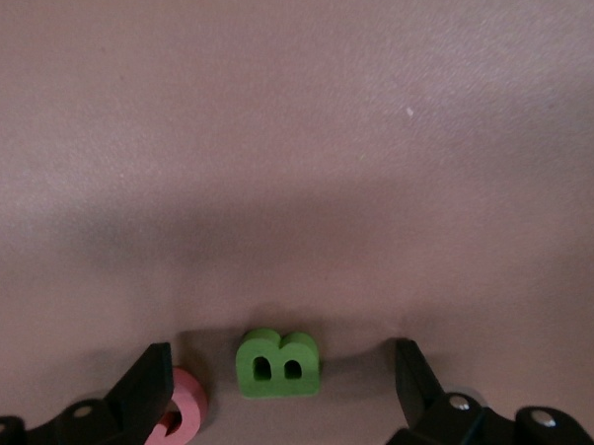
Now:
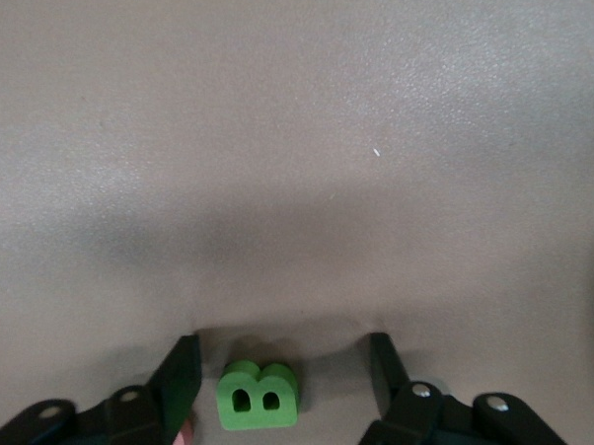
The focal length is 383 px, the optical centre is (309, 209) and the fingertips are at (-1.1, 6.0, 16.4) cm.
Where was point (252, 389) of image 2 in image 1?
[273, 356]
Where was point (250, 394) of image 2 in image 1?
[271, 361]
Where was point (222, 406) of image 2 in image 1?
[241, 374]
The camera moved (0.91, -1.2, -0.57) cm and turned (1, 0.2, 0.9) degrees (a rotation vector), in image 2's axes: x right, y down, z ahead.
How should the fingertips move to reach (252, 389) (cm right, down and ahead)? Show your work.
Same point in image 1: (273, 356)
Lens distortion: small
With the camera's turn undone = (273, 356) rotated by (-1, -0.2, -0.9) degrees = (274, 364)
Parallax in y = 364 - 389 = -25 px
Pixels from centre = 364 - 209 = 155 px
Depth = (focal length × move down - pixels from centre × move ahead) / parallax = (383 × (-1.2) - 155 × (-0.57)) / (-25) = (-459.6 - (-88.35)) / (-25) = -371.25 / (-25) = 14.8 cm
Right of the camera = (x - centre x) × depth / focal length = (252 - 309) × 14.8 / 383 = -2.2 cm
Down from the camera = (y - centre y) × depth / focal length = (389 - 209) × 14.8 / 383 = 7.0 cm
Offset = (right, down, depth) - fingertips = (-2.2, 7.0, 14.8) - (-1.1, 6.0, 16.4) = (-1.1, 1.0, -1.6) cm
Between the fingers? yes
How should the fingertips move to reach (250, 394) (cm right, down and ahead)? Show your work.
Same point in image 1: (271, 361)
Lens distortion: small
With the camera's turn undone = (271, 361) rotated by (-1, -0.2, -0.9) degrees = (272, 369)
Parallax in y = 369 - 394 = -25 px
Pixels from centre = 369 - 209 = 160 px
Depth = (focal length × move down - pixels from centre × move ahead) / parallax = (383 × (-1.2) - 160 × (-0.57)) / (-25) = (-459.6 - (-91.2)) / (-25) = -368.4 / (-25) = 14.7 cm
Right of the camera = (x - centre x) × depth / focal length = (250 - 309) × 14.7 / 383 = -2.3 cm
Down from the camera = (y - centre y) × depth / focal length = (394 - 209) × 14.7 / 383 = 7.1 cm
Offset = (right, down, depth) - fingertips = (-2.3, 7.1, 14.7) - (-1.1, 6.0, 16.4) = (-1.2, 1.1, -1.7) cm
Between the fingers? maybe
